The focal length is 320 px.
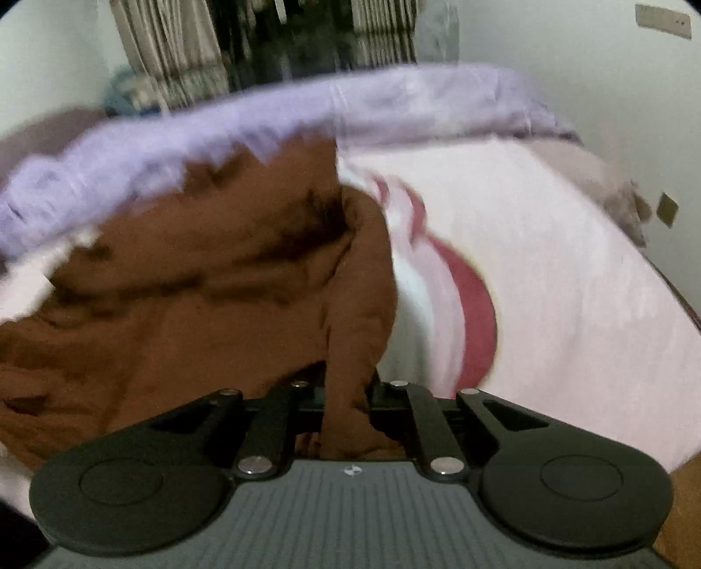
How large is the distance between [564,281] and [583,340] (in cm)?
7.6

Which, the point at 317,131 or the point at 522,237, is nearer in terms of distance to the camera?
the point at 522,237

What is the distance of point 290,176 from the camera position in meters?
0.373

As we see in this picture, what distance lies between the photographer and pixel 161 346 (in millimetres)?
267

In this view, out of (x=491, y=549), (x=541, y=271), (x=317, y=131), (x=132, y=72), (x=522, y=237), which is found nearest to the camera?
(x=491, y=549)

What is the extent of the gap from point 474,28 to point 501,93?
1497 millimetres

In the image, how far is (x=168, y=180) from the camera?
620 mm

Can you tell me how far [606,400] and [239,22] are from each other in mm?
3494

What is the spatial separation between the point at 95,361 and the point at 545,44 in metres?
1.844

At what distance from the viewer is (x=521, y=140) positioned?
58.3 centimetres

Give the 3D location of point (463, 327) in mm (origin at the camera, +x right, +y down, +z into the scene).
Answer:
(94, 29, 265)

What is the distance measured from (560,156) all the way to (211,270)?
0.660m

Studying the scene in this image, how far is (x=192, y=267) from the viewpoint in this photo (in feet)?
1.066

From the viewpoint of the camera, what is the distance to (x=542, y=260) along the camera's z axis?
0.312 meters

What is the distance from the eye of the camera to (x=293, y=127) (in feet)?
1.980

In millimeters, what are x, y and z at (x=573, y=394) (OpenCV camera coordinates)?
(171, 78, 202)

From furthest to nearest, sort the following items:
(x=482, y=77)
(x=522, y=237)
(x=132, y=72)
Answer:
(x=132, y=72)
(x=482, y=77)
(x=522, y=237)

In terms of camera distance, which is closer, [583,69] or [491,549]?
[491,549]

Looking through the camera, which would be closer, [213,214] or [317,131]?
[213,214]

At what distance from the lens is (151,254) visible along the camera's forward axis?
0.342 metres

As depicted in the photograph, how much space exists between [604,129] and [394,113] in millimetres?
976

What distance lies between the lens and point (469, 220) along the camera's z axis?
0.382m

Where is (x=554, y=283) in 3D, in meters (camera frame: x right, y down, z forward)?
(0.204, -0.010, 0.284)
